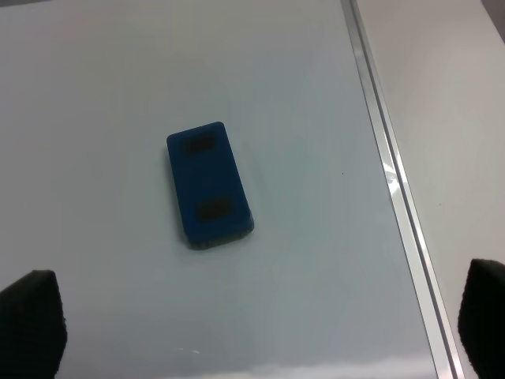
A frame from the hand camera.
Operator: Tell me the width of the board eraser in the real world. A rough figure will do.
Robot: 55 mm
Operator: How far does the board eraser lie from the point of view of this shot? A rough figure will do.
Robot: Depth: 401 mm.
